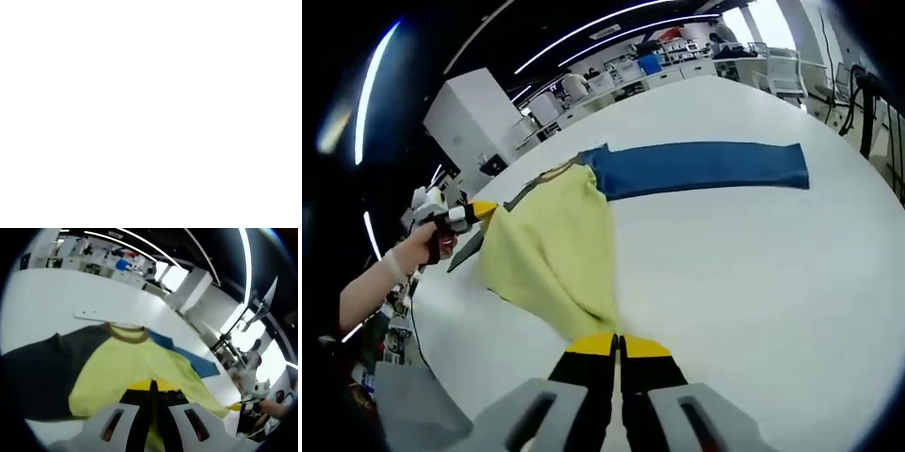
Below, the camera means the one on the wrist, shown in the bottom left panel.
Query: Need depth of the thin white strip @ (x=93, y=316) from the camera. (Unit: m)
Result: Approx. 0.24 m
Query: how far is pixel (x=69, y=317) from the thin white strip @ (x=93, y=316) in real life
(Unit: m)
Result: Approx. 0.07 m
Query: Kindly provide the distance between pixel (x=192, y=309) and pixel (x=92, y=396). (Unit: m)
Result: Approx. 4.81 m
